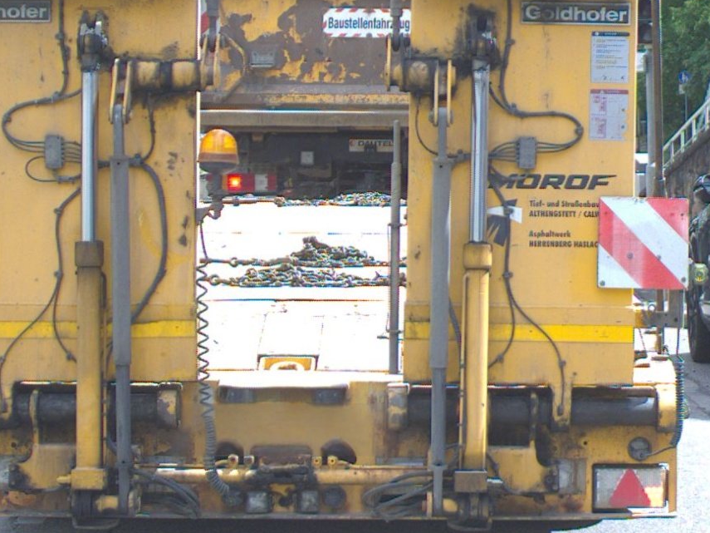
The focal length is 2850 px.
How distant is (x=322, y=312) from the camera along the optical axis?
10.6 metres

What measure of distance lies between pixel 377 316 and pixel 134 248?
180 centimetres

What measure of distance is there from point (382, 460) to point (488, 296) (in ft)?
2.48

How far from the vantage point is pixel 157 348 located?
29.7 ft

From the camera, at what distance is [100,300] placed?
8.98 metres

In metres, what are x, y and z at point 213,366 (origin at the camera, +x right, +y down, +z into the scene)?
(-0.45, 0.31, 9.05)

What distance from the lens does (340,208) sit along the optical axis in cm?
1729

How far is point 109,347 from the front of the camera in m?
8.64

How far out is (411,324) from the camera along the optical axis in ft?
32.8

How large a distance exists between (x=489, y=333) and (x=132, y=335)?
1141 millimetres

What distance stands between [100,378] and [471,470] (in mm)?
1200

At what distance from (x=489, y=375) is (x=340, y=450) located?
673 mm

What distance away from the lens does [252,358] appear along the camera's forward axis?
377 inches

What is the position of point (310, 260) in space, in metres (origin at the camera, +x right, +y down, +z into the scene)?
(-0.21, -0.03, 13.87)

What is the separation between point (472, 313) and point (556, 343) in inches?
11.5

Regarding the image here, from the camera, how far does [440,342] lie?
9168 millimetres

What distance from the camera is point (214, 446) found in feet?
30.1

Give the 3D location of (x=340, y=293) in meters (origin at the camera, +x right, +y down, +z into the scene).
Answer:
(-0.06, 0.11, 11.31)
